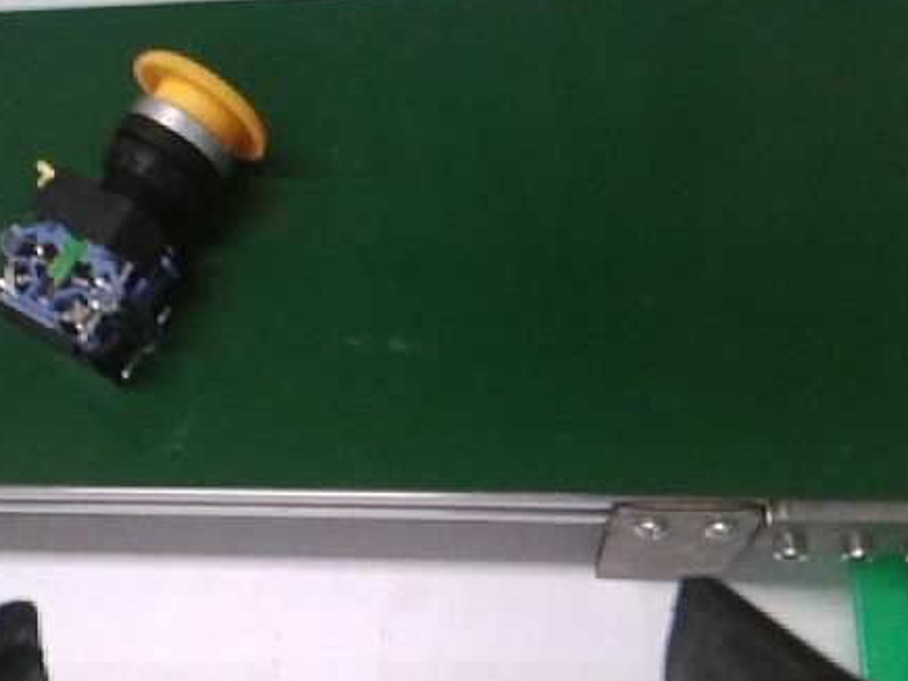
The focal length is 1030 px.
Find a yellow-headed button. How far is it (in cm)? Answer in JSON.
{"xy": [176, 78], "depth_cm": 26.1}
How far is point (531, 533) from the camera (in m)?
0.299
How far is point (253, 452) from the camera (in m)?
0.257
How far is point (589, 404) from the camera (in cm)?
24.9
